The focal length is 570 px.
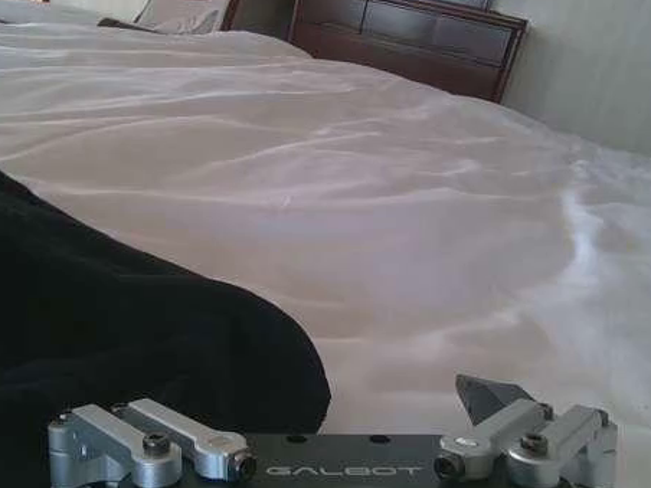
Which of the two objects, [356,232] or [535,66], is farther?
[535,66]

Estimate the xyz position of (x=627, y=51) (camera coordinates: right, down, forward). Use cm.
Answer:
(148.0, -94.8, 284.5)

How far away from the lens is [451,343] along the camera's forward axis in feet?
0.96

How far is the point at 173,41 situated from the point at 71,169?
30.41 inches

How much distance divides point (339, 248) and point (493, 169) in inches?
14.73

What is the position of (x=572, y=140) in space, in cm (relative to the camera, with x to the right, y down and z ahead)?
(52.2, -21.9, 122.1)

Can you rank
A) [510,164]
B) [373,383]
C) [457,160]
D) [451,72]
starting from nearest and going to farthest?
1. [373,383]
2. [457,160]
3. [510,164]
4. [451,72]

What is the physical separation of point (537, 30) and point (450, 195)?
285.4 centimetres

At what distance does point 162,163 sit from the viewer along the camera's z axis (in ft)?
1.37

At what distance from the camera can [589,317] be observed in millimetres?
337

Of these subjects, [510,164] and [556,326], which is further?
[510,164]

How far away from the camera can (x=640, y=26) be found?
280.1 centimetres

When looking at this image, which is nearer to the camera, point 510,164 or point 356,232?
point 356,232

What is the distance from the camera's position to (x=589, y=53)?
9.535 feet

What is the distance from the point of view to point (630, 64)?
2.86 meters

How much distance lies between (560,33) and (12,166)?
310.1 cm

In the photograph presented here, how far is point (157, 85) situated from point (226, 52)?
0.53m

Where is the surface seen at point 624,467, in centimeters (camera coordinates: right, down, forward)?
(11.5, 8.6, 22.0)

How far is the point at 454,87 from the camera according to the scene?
8.923 feet

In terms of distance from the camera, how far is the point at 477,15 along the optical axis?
2603mm

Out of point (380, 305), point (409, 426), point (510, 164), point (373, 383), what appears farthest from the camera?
point (510, 164)

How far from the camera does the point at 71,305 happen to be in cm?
20.2

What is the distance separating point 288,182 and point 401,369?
0.711ft
